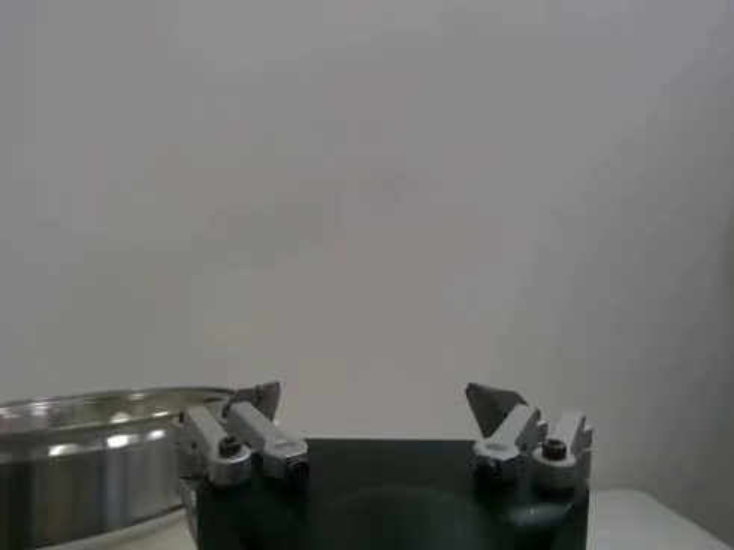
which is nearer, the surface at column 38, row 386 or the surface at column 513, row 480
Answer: The surface at column 513, row 480.
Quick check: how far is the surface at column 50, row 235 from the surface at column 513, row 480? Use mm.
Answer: 793 mm.
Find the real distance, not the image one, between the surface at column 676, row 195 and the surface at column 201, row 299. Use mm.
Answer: 755 mm.
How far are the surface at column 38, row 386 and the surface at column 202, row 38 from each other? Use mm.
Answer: 587 mm.
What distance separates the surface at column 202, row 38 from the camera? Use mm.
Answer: 740 mm.
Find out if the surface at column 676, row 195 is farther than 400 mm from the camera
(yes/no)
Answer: Yes.
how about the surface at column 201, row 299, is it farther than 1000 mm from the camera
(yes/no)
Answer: No.
